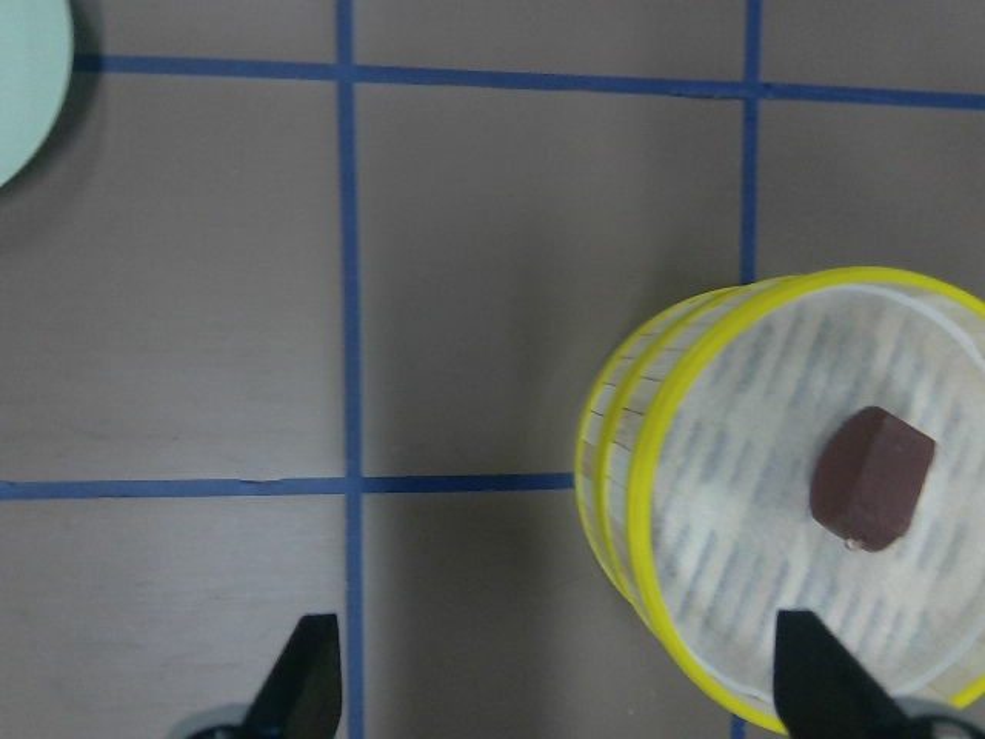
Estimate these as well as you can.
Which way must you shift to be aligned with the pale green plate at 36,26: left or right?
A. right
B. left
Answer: B. left
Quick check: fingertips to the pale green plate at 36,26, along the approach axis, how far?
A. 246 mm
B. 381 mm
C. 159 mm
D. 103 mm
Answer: A. 246 mm
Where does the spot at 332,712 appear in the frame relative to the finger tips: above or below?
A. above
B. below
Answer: B. below
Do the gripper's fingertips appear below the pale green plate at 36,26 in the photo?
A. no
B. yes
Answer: B. yes
